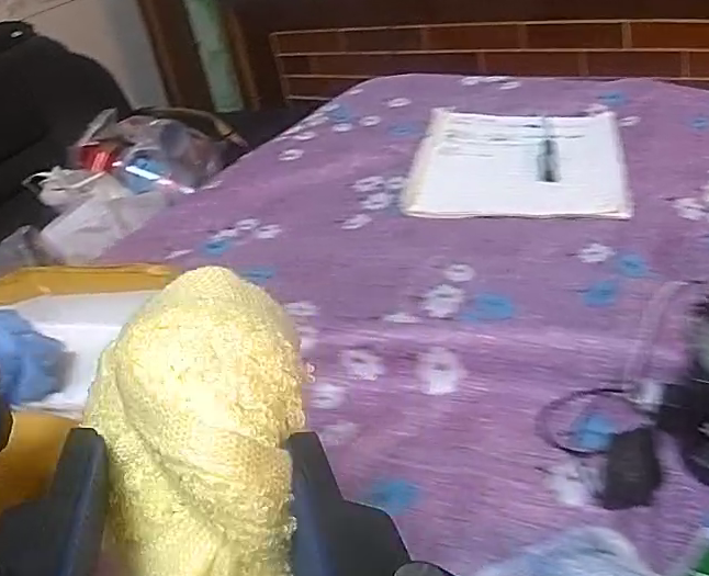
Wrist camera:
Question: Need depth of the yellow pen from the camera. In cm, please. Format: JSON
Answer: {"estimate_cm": null}

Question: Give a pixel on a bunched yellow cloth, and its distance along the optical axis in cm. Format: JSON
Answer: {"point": [209, 504], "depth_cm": 10.6}

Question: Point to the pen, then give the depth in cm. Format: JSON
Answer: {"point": [550, 162], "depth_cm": 53.7}

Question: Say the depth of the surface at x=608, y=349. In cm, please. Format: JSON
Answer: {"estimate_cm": 31.9}

